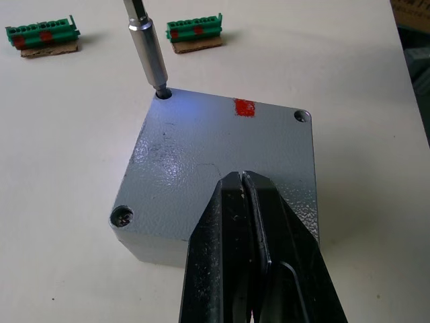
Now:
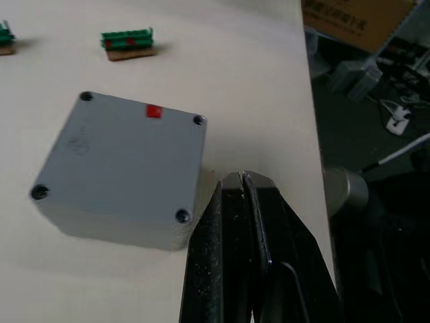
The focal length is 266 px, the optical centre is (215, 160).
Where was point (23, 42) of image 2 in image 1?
[87, 38]
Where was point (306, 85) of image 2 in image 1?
[401, 75]
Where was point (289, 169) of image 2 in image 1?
[393, 179]
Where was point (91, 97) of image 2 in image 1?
[169, 95]
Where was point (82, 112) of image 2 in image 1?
[161, 112]
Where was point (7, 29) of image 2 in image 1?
[72, 25]
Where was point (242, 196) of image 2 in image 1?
on the gripper
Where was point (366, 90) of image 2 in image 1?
out of view
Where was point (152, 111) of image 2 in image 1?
[243, 107]
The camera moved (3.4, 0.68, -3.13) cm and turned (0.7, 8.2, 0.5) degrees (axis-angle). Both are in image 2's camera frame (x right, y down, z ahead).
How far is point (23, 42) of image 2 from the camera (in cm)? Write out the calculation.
Match in image 1: (87, 38)
Lens distortion: too large to triangulate
Depth by eye ≈ 23.6 cm
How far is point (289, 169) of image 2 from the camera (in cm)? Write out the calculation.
Match in image 1: (393, 179)
Lens distortion: small
Without the rotation = (393, 179) rotated by (-0.7, -8.2, -0.5) degrees = (343, 179)
Shift in x = 343 - 289 = 54 px
Pixels from centre = 343 - 215 = 128 px
Depth = (focal length * move right - pixels from centre * move ahead) / shift = (266 * 3.4 - 128 * (-3.13)) / 54 = (904.4 - (-400.64)) / 54 = 1305.04 / 54 = 24.2 cm
